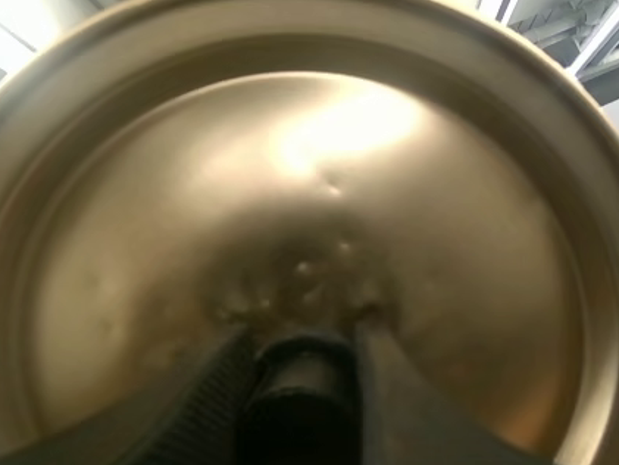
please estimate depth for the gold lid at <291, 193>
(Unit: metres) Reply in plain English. The estimated depth of the gold lid at <291, 193> from the camera is 0.137m.
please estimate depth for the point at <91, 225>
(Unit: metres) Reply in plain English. The estimated depth of the point at <91, 225> from the camera is 0.143m.
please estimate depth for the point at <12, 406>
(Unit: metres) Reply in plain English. The estimated depth of the point at <12, 406> from the camera is 0.147m.
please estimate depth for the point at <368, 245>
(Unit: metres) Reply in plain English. The estimated depth of the point at <368, 245> from the camera is 0.139m.
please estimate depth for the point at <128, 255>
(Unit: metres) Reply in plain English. The estimated depth of the point at <128, 255> from the camera is 0.143m.
